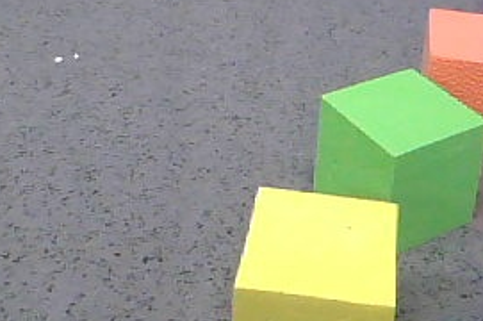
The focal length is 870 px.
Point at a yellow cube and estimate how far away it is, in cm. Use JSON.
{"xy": [316, 284], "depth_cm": 32.4}
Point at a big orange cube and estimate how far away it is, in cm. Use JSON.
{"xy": [482, 57], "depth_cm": 48.7}
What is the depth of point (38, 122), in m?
0.517
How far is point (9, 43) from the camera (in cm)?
59.9
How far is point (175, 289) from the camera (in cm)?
40.4
